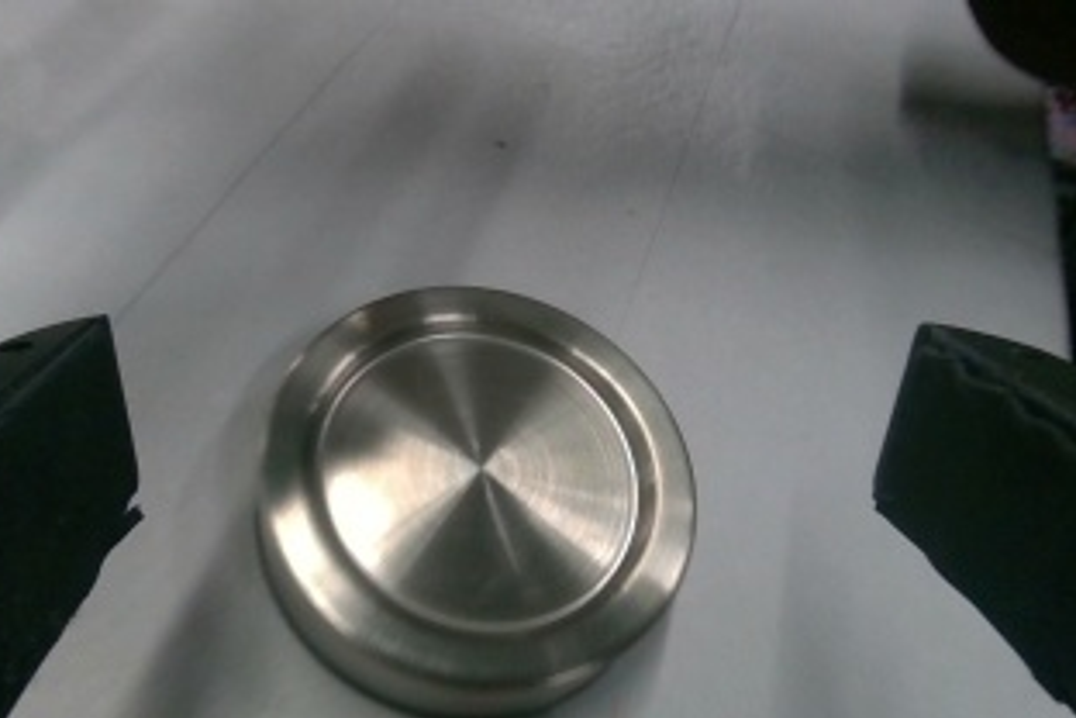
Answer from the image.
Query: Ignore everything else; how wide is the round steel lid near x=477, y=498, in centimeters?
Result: 7
